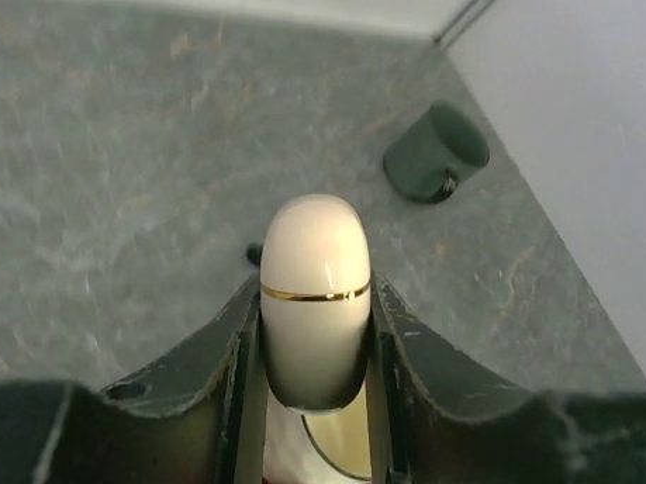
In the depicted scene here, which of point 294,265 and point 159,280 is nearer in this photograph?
point 294,265

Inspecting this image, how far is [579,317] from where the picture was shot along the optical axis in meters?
0.723

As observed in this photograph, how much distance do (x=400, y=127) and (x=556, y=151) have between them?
276mm

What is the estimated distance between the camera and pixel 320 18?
2.383ft

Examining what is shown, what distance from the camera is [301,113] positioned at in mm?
612

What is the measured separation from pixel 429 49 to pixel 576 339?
48.2cm

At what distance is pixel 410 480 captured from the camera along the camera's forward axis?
76mm

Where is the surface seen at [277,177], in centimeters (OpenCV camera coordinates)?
(-4.4, -6.4, 54.4)

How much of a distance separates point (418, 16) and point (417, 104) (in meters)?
0.191

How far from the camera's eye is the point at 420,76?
0.800 meters

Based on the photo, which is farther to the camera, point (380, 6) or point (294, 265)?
point (380, 6)

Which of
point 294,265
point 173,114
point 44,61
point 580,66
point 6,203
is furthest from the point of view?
point 580,66

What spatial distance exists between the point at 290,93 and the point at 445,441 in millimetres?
595

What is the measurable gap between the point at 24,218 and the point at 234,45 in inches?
12.40

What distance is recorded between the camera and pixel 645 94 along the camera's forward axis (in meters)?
0.721

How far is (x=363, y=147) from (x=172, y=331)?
1.092 feet

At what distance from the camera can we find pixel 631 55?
724 mm

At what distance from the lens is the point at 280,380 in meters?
0.116

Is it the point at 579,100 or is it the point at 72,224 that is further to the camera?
the point at 579,100

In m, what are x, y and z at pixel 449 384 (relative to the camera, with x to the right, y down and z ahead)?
(0.018, 0.020, 0.079)

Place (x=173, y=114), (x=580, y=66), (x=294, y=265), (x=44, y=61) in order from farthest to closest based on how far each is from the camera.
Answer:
(x=580, y=66) → (x=173, y=114) → (x=44, y=61) → (x=294, y=265)

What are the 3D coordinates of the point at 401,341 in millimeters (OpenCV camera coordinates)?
(14, 18, 99)

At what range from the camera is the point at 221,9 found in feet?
2.040
